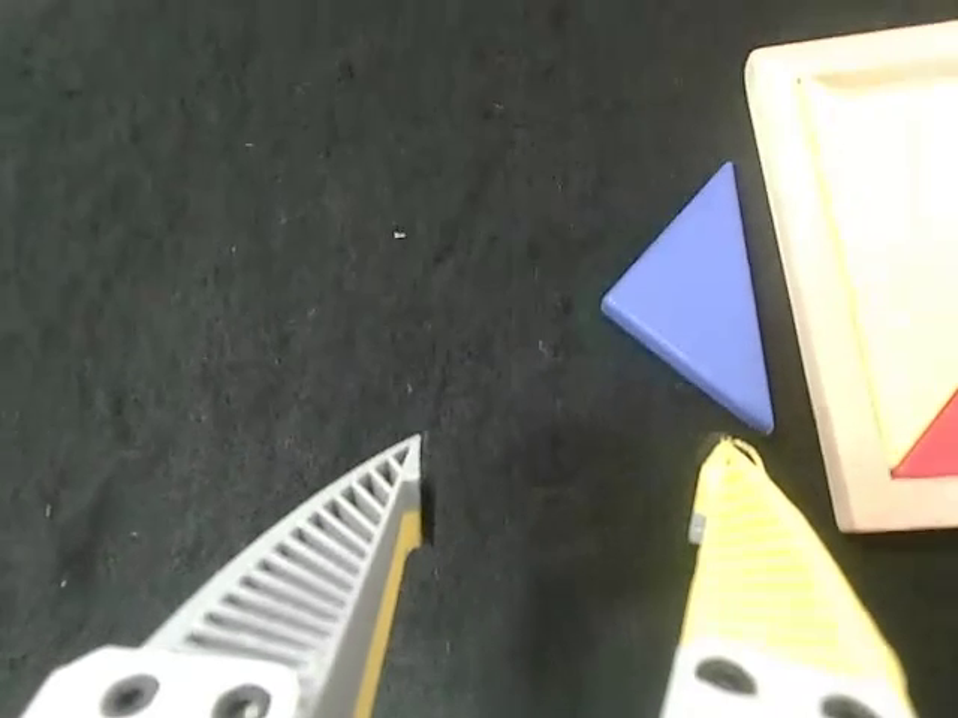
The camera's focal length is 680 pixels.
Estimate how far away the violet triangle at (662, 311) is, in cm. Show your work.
Physical span: about 3.2 cm
Endpoints: (611, 320), (754, 296)
Span in the image = sqrt((754 - 611)^2 + (320 - 296)^2) = 145 px
Distance from the camera = focal length * physical span / span in the image = 680 * 3.2 / 145 = 15.0 cm
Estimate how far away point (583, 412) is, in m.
0.16
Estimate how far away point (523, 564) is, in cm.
15.2
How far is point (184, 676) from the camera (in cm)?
7.2
